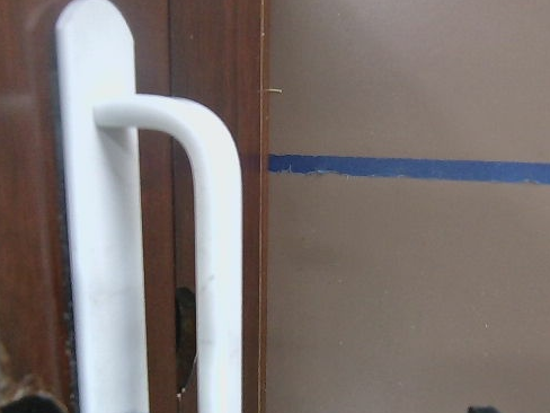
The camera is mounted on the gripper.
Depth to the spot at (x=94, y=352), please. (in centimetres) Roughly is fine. It's roughly 12 centimetres from the lens.
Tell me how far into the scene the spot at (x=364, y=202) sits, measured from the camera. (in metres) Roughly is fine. Depth: 0.27 metres.
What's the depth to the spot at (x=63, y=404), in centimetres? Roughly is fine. 12 centimetres from the camera.
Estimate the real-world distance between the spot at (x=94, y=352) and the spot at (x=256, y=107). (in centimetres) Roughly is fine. ~16 centimetres
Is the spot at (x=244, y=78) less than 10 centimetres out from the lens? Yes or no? No.
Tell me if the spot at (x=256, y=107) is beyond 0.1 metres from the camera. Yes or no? Yes.
